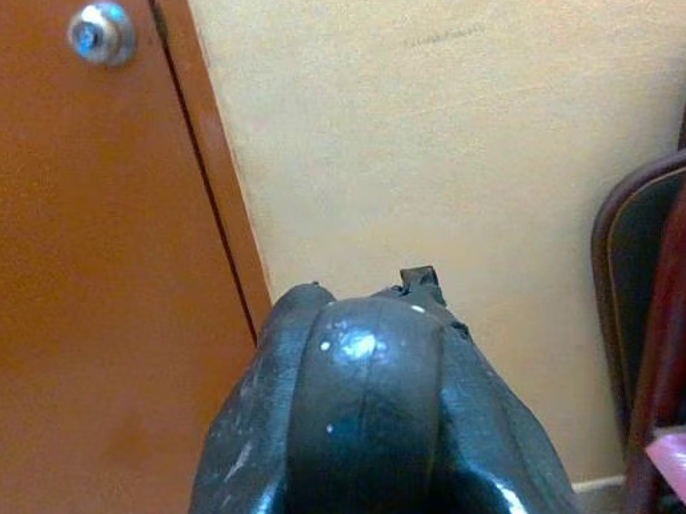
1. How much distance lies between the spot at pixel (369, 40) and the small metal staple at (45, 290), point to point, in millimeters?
I don't see any small metal staple in this image.
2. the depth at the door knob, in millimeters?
The camera is 532 millimeters from the door knob.
